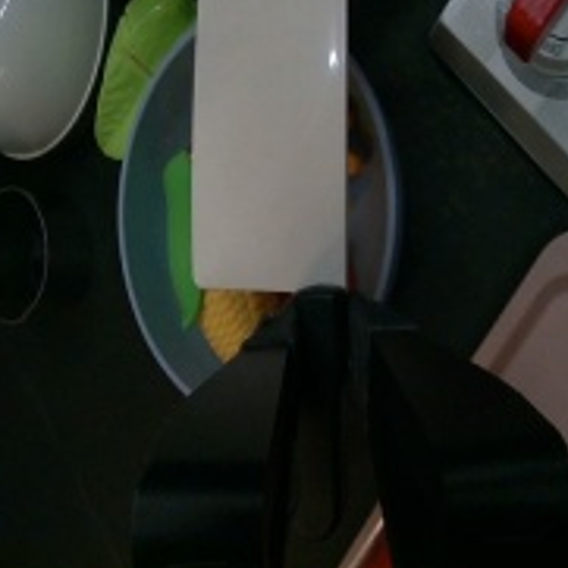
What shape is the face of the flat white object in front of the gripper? Rectangular
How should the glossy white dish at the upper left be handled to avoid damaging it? Gently, without dropping or knocking it
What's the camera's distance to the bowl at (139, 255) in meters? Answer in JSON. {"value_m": 0.227}
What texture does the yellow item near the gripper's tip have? It has a bumpy surface, like rows of corn kernels.
